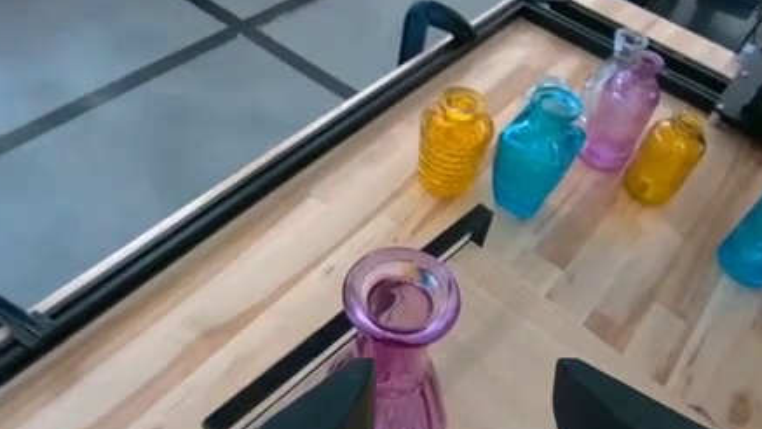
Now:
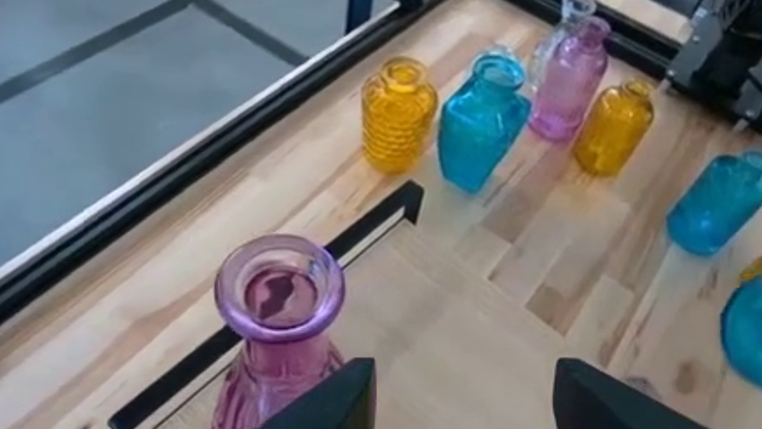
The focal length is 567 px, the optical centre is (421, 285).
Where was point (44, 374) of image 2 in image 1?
[116, 380]
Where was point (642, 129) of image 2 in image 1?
[693, 161]
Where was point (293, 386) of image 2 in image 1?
[396, 391]
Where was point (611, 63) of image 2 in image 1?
[662, 96]
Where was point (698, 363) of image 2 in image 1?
[752, 395]
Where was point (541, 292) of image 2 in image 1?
[594, 317]
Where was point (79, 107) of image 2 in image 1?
[133, 130]
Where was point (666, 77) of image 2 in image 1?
[715, 110]
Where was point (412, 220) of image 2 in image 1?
[478, 243]
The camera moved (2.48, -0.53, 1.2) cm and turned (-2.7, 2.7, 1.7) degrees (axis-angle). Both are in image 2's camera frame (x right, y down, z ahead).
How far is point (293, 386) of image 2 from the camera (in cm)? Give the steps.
In image 1: (396, 391)
Lens distortion: small
With the camera's turn undone = (396, 391) rotated by (2.7, -2.7, -1.7) degrees = (372, 365)
Parallax in x = 372 - 293 = 79 px
Pixels from centre = 372 - 421 = -49 px
Depth = (focal length * move right - pixels from centre * move ahead) / parallax = (567 * 2.48 - (-49) * 1.2) / 79 = (1406.16 - (-58.8)) / 79 = 1464.96 / 79 = 18.5 cm
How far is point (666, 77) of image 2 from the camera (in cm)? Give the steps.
In image 1: (715, 110)
Lens distortion: small
With the camera's turn undone = (715, 110) rotated by (2.7, -2.7, -1.7) degrees = (681, 76)
Parallax in x = 681 - 666 = 15 px
Pixels from centre = 681 - 421 = 260 px
Depth = (focal length * move right - pixels from centre * move ahead) / parallax = (567 * 2.48 - 260 * 1.2) / 15 = (1406.16 - 312) / 15 = 1094.16 / 15 = 72.9 cm
